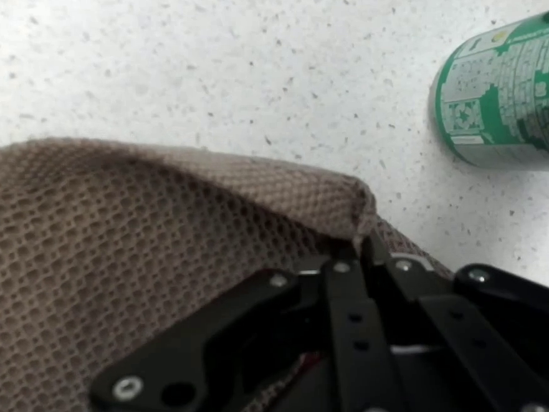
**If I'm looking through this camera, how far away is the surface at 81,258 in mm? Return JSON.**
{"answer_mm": 157}

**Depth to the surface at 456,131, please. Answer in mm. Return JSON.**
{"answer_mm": 181}

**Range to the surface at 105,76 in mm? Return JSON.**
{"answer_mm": 154}

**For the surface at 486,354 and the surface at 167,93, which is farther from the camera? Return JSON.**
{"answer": "surface at 167,93"}

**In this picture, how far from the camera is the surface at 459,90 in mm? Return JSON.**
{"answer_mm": 173}

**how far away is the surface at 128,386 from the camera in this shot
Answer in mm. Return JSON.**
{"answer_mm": 84}

